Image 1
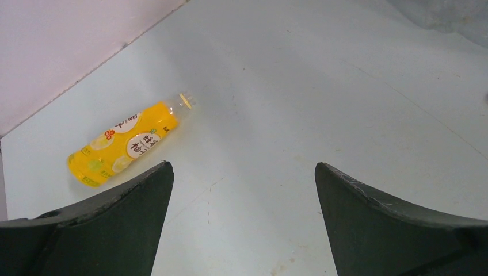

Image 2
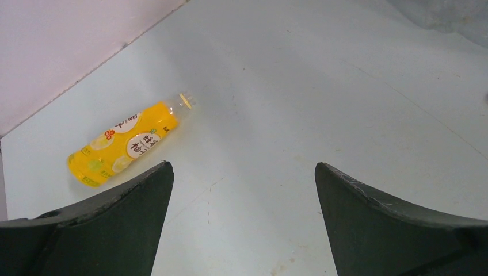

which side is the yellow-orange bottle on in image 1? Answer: left
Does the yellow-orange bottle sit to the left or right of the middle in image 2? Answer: left
